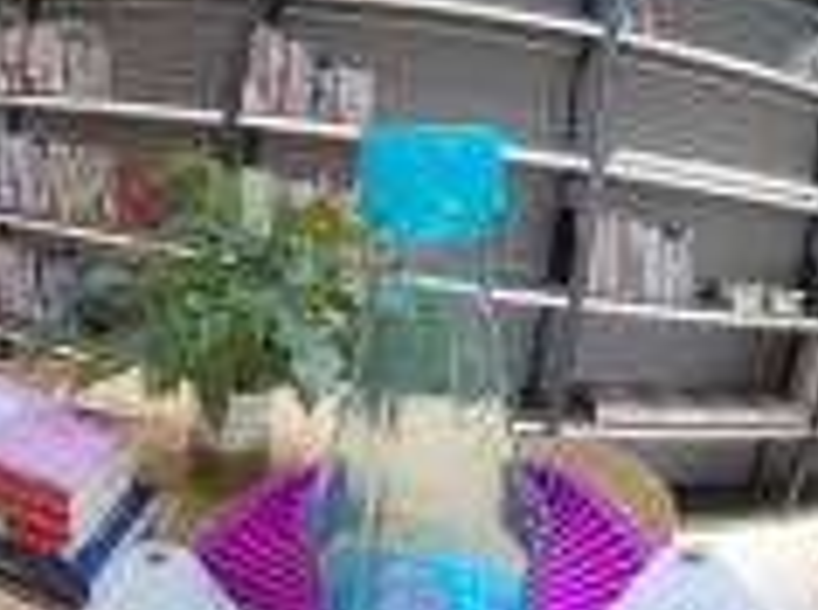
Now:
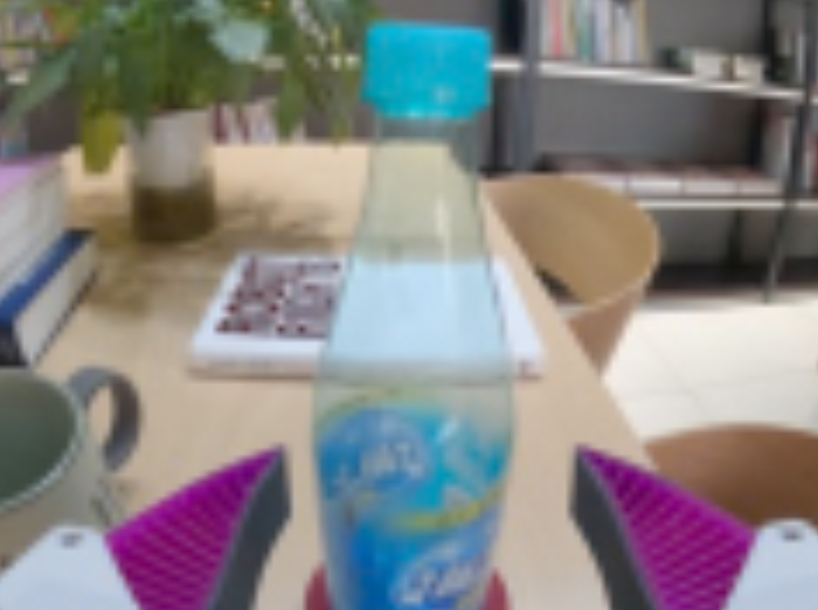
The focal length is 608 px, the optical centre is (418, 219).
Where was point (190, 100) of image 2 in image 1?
[257, 383]
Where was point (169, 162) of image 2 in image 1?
[231, 430]
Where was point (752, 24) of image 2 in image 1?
[794, 253]
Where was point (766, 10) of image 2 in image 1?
[809, 239]
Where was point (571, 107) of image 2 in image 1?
[611, 336]
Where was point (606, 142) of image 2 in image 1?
[642, 370]
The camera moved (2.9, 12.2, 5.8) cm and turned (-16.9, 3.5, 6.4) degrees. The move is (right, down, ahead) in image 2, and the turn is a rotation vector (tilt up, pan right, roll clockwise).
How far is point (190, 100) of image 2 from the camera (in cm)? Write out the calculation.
In image 1: (257, 383)
Lens distortion: too large to triangulate
Estimated depth ≈ 55.0 cm
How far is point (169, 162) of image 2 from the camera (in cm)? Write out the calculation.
In image 1: (231, 430)
Lens distortion: too large to triangulate
Estimated depth ≈ 56.3 cm
